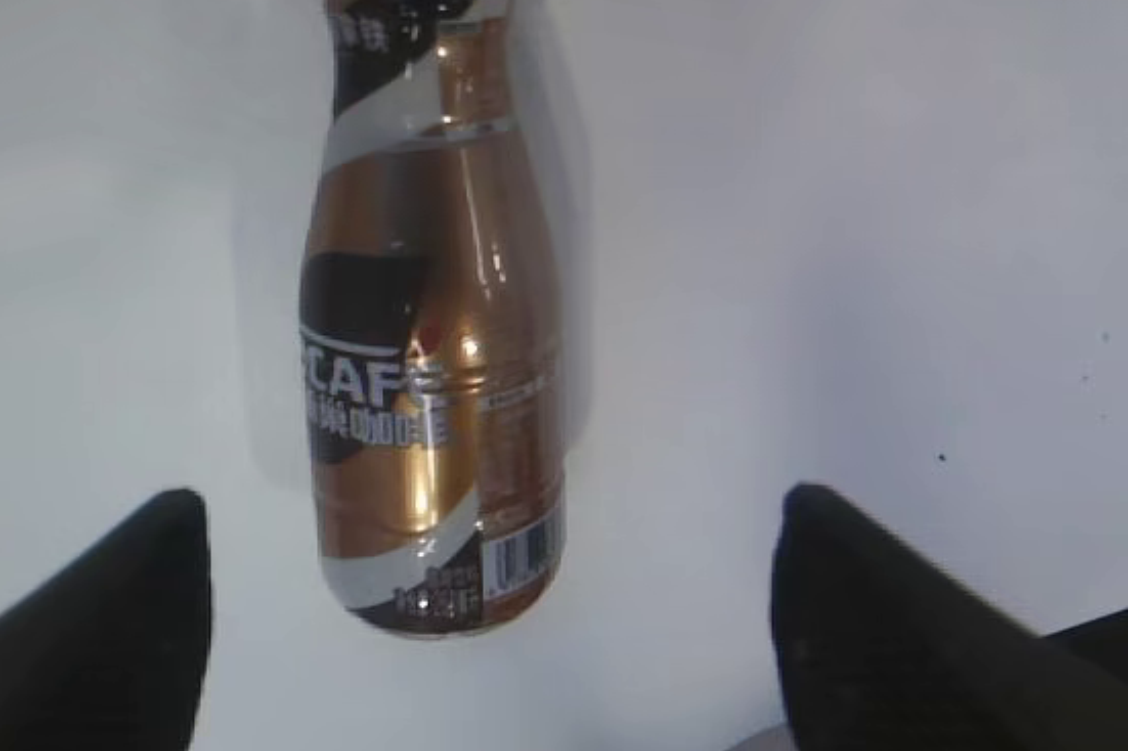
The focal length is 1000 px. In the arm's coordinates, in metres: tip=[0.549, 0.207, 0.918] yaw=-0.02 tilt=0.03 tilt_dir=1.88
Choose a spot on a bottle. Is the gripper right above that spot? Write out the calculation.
Bottle: pixel (428, 285)
Spot straight below the gripper: (492, 319)
Error right in the picture: about -0.012 m
Error up in the picture: about 0.007 m
Picture right, in the arm's axes = (cos(yaw), sin(yaw)) = (cos(-0.02), sin(-0.02)) = (1.000, -0.020)
Picture up, in the arm's axes = (-sin(yaw), cos(yaw)) = (0.020, 1.000)
Move = error right * picture right + error up * picture up = -0.012 * (1.000, -0.020) + 0.007 * (0.020, 1.000) = (-0.012, 0.007) m
Goal = tip + move = (0.549, 0.207) + (-0.012, 0.007) = (0.537, 0.214) m
Distance to move = sqrt((-0.012)^2 + 0.007^2) = 0.014 m
Lined up (within 0.02 m)? 0.014 < 0.02, so yes
